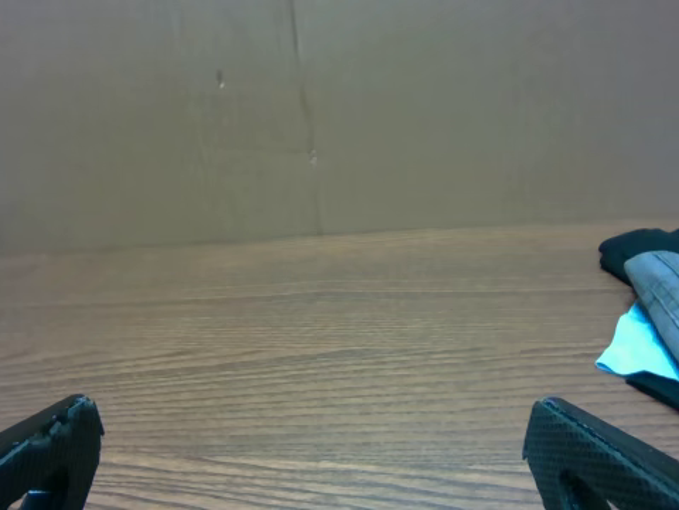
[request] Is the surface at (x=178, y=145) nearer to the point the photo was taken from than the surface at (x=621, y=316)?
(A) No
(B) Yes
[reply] A
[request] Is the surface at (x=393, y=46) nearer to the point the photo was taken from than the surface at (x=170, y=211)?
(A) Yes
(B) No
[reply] A
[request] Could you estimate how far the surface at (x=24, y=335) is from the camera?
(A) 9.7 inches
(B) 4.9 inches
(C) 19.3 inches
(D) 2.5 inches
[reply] C
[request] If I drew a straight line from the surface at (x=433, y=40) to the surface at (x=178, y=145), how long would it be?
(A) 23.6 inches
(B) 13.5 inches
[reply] B
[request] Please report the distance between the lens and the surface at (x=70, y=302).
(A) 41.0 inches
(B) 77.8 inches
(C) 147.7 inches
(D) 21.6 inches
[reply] D
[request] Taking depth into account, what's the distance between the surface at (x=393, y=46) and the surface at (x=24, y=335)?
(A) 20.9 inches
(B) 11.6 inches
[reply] A
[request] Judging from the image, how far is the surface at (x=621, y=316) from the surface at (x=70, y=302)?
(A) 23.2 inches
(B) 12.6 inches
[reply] A
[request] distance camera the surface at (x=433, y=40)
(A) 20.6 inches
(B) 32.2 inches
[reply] A
